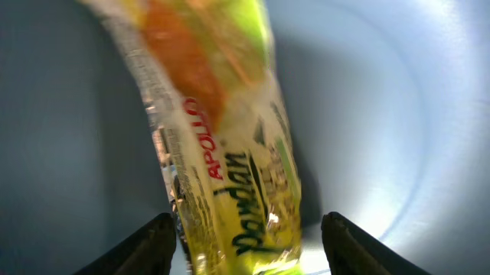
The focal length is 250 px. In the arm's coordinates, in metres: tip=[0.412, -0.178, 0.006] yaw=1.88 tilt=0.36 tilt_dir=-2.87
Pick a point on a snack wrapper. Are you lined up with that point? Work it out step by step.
Snack wrapper: at (194, 43)
Spot straight below the gripper: (244, 225)
Gap right in the image ≈ -0.018 m
Gap up in the image ≈ 0.067 m
Image right, in the arm's axes = (cos(yaw), sin(yaw)) = (cos(1.88), sin(1.88)) = (-0.304, 0.953)
Image up, in the arm's axes = (-sin(yaw), cos(yaw)) = (-0.953, -0.304)
Move = gap right × image right + gap up × image up = -0.018 × (-0.304, 0.953) + 0.067 × (-0.953, -0.304) = (-0.058, -0.038) m
Target = tip + move = (0.412, -0.178) + (-0.058, -0.038) = (0.354, -0.216) m
Length of the move = √((-0.058)² + (-0.038)²) = 0.069 m
Lined up (within 0.02 m)? 0.069 ≥ 0.02, so no
